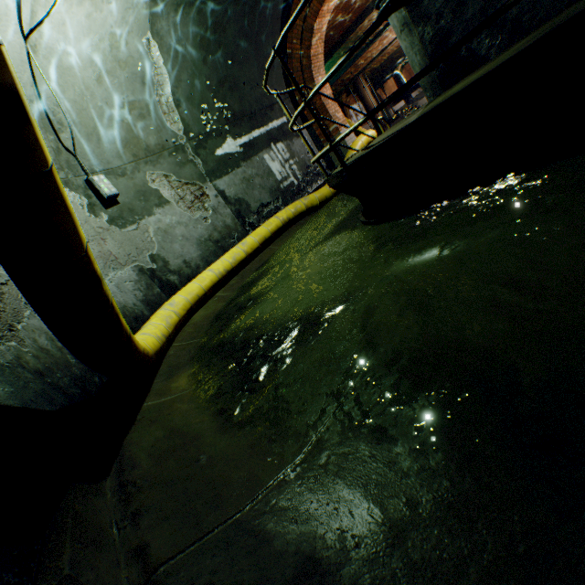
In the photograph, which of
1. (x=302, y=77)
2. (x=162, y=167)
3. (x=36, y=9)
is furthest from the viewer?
(x=302, y=77)

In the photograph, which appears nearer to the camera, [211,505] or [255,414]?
[211,505]

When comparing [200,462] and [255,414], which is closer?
[200,462]

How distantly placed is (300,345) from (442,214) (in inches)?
72.1

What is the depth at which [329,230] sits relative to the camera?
20.0ft

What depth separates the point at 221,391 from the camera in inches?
96.4

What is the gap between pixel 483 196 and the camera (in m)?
2.52

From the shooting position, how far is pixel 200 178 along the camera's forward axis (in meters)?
6.55

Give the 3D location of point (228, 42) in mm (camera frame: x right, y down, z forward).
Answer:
(-1441, -5589, 6539)

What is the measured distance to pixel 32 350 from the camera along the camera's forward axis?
247cm

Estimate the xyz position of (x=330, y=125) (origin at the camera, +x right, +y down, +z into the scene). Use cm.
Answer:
(118, -518, 908)

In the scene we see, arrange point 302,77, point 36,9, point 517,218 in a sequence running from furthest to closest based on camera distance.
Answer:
point 302,77
point 36,9
point 517,218

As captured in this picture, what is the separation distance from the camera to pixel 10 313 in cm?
261

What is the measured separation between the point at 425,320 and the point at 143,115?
6356mm

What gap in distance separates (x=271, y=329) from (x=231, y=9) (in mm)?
6957

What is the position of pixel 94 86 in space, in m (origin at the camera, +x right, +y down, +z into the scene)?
(-3.22, -3.35, 4.75)

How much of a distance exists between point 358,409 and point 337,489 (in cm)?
41

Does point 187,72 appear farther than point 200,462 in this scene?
Yes

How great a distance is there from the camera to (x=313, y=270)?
4449 mm

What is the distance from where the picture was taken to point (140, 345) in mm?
2820

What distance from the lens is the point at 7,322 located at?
2475 millimetres

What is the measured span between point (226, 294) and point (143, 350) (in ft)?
8.96

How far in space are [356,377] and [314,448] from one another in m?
0.46
